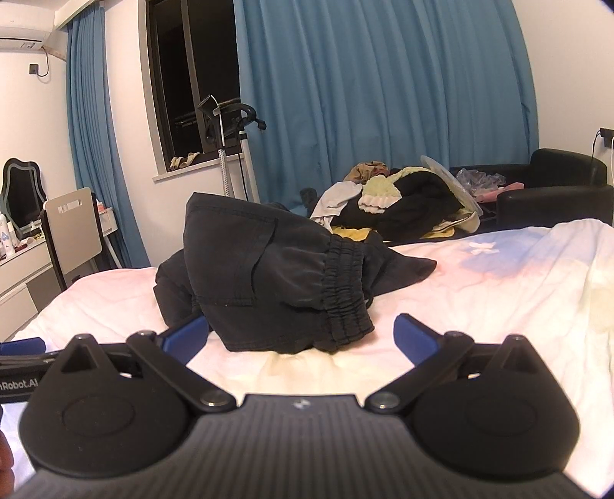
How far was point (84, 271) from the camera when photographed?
1.587 meters

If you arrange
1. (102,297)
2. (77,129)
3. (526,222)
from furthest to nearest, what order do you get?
(77,129), (526,222), (102,297)

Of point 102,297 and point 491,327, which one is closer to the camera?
point 491,327

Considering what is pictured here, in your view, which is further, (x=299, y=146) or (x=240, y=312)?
(x=299, y=146)

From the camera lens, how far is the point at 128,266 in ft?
5.748

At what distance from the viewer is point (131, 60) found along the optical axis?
4.334ft

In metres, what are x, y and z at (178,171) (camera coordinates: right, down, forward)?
(-0.775, -0.481, 1.587)

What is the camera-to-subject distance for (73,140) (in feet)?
4.660

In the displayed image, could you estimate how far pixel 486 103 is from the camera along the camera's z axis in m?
1.177

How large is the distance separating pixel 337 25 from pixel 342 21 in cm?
3.8

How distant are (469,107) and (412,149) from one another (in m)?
0.426

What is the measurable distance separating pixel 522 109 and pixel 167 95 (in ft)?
7.272

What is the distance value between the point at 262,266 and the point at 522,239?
1.603 feet

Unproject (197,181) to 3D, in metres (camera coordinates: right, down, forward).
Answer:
(-0.642, -0.411, 1.603)

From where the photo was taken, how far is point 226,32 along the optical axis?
1308 millimetres

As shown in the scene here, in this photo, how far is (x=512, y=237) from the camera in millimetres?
459

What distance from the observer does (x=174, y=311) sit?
402 millimetres

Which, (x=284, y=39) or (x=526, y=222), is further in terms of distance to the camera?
(x=284, y=39)

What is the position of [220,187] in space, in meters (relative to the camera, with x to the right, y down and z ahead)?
(-0.490, -0.367, 1.597)

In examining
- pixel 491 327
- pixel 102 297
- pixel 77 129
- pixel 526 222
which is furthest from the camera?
pixel 77 129

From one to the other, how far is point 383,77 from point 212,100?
2.771ft

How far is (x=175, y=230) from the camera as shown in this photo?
68.01 inches

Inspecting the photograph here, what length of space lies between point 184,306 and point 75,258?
1059mm
